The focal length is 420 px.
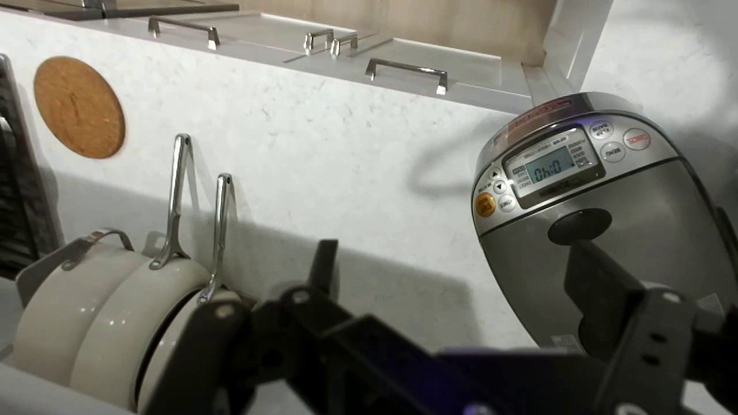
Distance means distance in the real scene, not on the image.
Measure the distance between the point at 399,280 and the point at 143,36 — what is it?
1.939 feet

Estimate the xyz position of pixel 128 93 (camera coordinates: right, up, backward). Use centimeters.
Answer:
(-41.2, 19.5, -71.5)

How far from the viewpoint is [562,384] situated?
3.39 inches

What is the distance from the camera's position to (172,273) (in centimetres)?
73.8

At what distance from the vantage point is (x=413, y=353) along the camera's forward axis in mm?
87

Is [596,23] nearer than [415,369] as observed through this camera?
No

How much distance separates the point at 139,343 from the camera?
0.659 m

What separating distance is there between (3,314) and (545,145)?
40.55 inches

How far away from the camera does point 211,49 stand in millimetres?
681

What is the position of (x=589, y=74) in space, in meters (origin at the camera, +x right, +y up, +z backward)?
(0.274, 0.170, -0.534)

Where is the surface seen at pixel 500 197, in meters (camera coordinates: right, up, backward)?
(0.136, 0.012, -0.447)

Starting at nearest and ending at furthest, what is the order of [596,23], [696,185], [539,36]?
[696,185]
[596,23]
[539,36]

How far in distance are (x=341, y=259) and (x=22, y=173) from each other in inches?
26.43

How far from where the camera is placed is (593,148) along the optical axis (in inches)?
16.07

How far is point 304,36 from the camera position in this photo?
1058 millimetres

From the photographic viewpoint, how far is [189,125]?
715 millimetres

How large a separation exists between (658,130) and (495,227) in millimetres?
178

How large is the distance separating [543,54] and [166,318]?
128.0 cm

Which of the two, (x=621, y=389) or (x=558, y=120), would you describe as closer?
(x=621, y=389)

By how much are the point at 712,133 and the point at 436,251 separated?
39.8 centimetres

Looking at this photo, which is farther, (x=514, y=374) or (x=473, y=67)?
(x=473, y=67)

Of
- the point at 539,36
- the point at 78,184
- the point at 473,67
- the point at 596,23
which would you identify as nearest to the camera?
the point at 596,23

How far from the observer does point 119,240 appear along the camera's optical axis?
839mm
